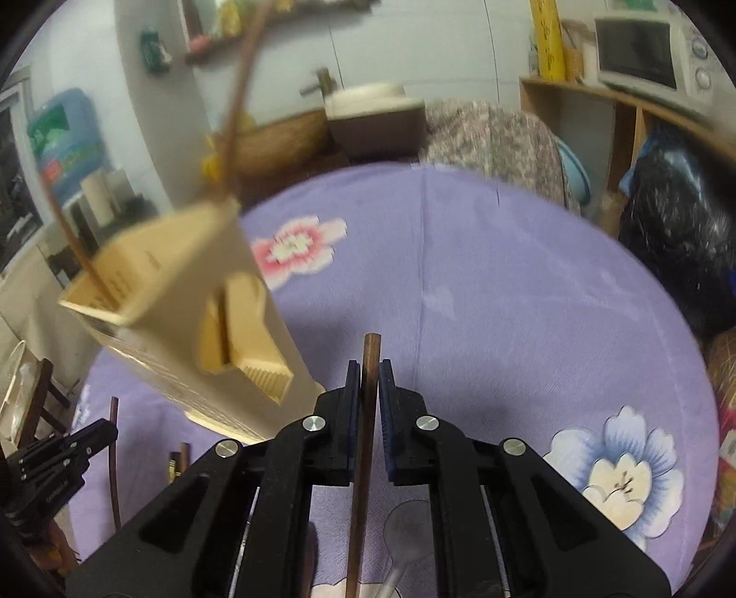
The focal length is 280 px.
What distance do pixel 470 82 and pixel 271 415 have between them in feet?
3.871

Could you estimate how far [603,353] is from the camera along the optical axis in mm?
171

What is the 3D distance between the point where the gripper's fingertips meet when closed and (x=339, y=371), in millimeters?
97

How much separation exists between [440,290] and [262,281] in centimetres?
17.7

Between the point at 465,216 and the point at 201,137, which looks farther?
the point at 201,137

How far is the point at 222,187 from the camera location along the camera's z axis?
0.320 feet

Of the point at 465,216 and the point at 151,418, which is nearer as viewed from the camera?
the point at 151,418

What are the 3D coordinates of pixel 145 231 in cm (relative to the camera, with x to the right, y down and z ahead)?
(-14.0, -4.1, 13.4)

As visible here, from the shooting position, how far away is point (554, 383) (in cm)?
17.0

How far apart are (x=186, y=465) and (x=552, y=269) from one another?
0.387 metres

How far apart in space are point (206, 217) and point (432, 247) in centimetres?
24.4

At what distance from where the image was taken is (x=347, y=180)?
46.5cm

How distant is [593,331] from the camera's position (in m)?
0.187

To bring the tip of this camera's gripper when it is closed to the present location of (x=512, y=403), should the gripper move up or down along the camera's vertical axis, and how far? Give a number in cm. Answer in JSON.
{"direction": "down", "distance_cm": 3.8}

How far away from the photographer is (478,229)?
316 mm

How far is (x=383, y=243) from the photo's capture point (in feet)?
1.092

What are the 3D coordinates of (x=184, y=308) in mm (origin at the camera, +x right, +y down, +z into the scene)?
(-62, 4, 81)

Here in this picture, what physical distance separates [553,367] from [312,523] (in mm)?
204

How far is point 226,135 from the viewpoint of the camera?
89mm

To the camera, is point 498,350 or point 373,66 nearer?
point 498,350

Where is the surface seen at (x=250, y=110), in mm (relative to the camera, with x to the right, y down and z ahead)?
(-474, -750, 886)

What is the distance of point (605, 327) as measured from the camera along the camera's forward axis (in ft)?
0.608

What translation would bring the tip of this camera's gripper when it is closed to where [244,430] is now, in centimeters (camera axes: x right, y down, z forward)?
(-7.4, 4.2, 1.3)

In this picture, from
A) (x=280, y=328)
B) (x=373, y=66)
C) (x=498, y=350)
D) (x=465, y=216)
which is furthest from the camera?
(x=373, y=66)

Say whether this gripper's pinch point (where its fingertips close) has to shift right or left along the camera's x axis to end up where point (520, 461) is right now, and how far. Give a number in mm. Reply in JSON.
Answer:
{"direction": "right", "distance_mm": 37}

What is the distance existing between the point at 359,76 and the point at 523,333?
41.38 inches

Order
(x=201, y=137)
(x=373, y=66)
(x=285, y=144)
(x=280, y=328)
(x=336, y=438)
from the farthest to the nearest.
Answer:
1. (x=201, y=137)
2. (x=373, y=66)
3. (x=285, y=144)
4. (x=280, y=328)
5. (x=336, y=438)
